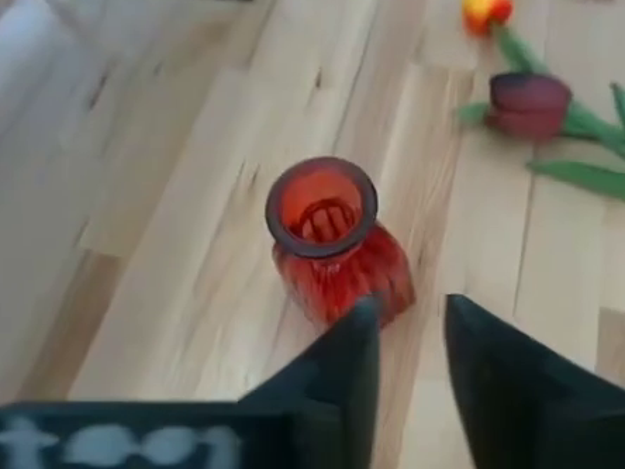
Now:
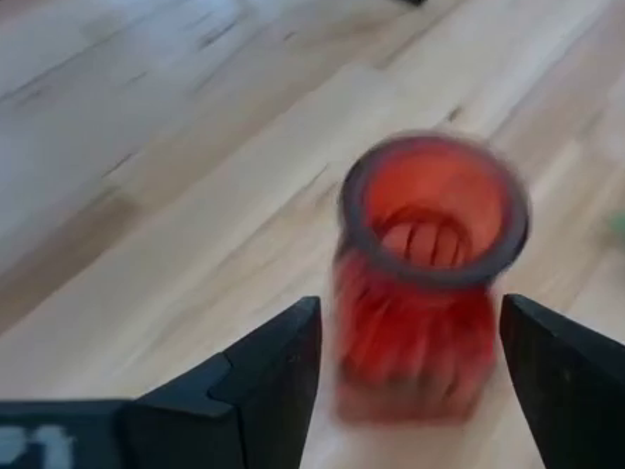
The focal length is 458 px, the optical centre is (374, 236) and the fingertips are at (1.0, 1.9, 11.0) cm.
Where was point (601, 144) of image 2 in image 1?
[432, 59]
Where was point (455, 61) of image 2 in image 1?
[301, 35]
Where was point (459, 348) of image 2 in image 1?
[382, 263]
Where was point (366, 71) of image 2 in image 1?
[237, 72]
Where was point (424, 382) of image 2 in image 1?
[375, 294]
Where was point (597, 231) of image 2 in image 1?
[452, 124]
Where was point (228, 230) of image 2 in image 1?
[193, 244]
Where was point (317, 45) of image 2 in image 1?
[185, 66]
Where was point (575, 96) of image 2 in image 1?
[400, 26]
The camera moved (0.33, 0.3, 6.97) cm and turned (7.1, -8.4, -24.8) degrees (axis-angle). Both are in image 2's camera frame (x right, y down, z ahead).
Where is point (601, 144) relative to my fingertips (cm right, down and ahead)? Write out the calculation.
Match in image 1: (432, 59)
Lens distortion: small
Corrected for the turn = (432, 59) rotated by (-7.1, 8.4, 24.8) degrees = (555, 169)
Shift in x = 555 - 601 = -46 px
Pixels from centre = 555 - 374 = 181 px
Depth = (focal length * move right - pixels from centre * move ahead) / shift = (458 * 0.33 - 181 * 6.97) / (-46) = (151.14 - 1261.57) / (-46) = -1110.43 / (-46) = 24.1 cm
Right of the camera ~ 12.1 cm
Down from the camera ~ -4.9 cm
Offset = (right, down, depth) - fingertips = (12.1, -4.9, 24.1) - (1.0, 1.9, 11.0) = (11.1, -6.8, 13.1) cm
Would the fingertips close on that exact spot? no
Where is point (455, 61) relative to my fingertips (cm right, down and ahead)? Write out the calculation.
Match in image 1: (301, 35)
Lens distortion: small
Corrected for the turn = (301, 35) rotated by (-7.1, 8.4, 24.8) degrees = (443, 101)
Shift in y = 101 - 61 = 40 px
Pixels from centre = 101 - 236 = -135 px
Depth = (focal length * move down - pixels from centre * move ahead) / shift = (458 * 0.3 - (-135) * 6.97) / 40 = (137.4 - (-940.95)) / 40 = 1078.35 / 40 = 27.0 cm
Right of the camera = (x - centre x) * depth / focal length = (455 - 374) * 27.0 / 458 = 4.8 cm
Down from the camera = (y - centre y) * depth / focal length = (61 - 236) * 27.0 / 458 = -10.3 cm
Offset = (right, down, depth) - fingertips = (4.8, -10.3, 27.0) - (1.0, 1.9, 11.0) = (3.8, -12.2, 16.0) cm
Would the fingertips close on that exact spot? no
